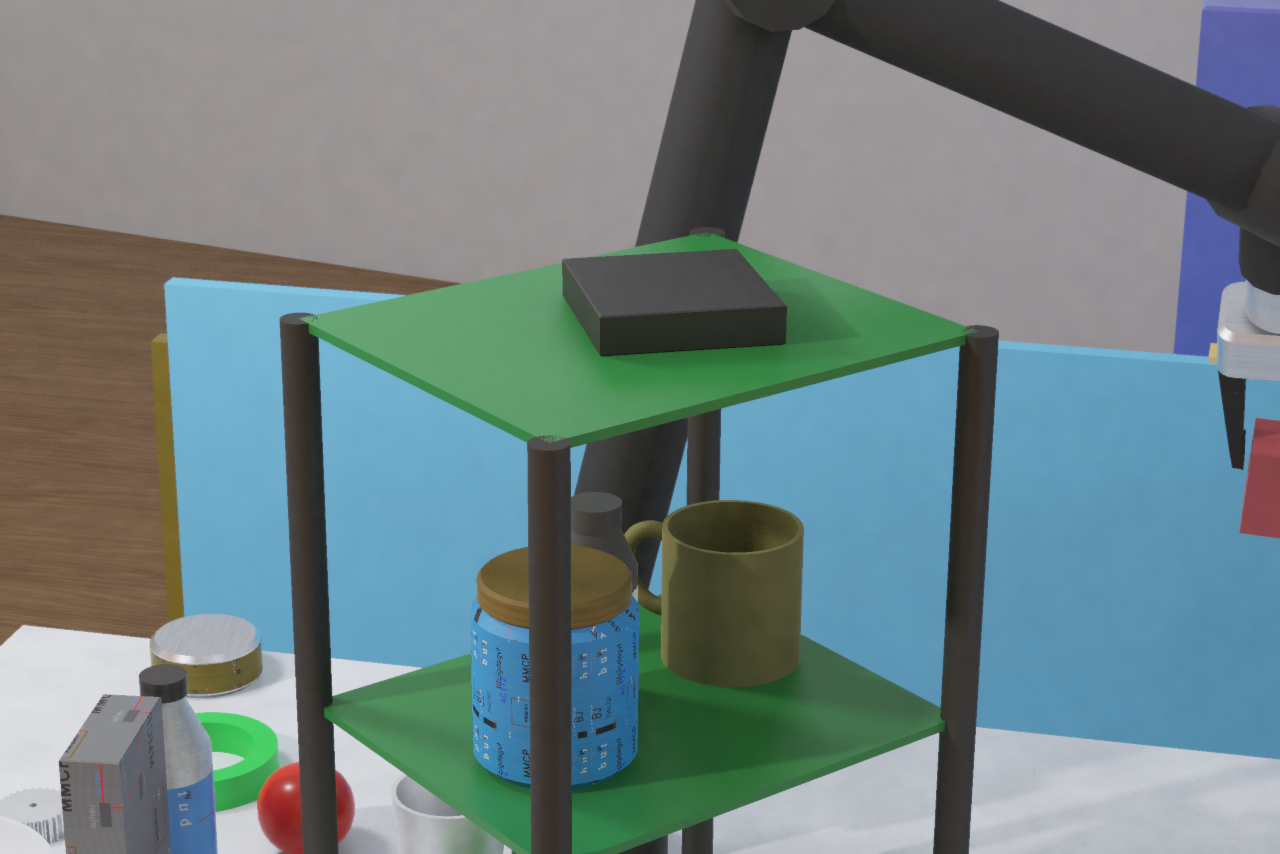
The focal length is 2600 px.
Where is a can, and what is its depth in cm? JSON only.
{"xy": [210, 652], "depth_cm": 197.3}
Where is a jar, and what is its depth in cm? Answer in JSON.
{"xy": [591, 667], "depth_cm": 134.0}
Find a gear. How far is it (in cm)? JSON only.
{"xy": [36, 811], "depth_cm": 177.6}
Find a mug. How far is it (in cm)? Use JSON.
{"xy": [727, 593], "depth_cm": 146.2}
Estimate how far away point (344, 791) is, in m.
1.746
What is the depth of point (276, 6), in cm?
529.3
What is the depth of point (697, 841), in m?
1.673
